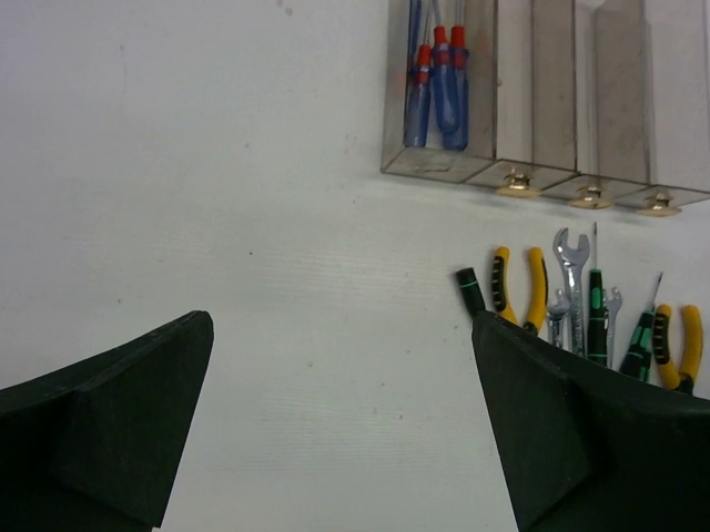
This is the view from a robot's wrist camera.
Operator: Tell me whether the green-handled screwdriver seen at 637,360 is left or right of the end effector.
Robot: right
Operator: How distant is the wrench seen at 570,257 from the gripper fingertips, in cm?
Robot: 34.6 cm
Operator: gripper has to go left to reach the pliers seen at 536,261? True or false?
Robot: false
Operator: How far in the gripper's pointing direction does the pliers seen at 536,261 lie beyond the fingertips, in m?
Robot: 0.180 m
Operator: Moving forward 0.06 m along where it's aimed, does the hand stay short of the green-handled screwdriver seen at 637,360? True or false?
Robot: true
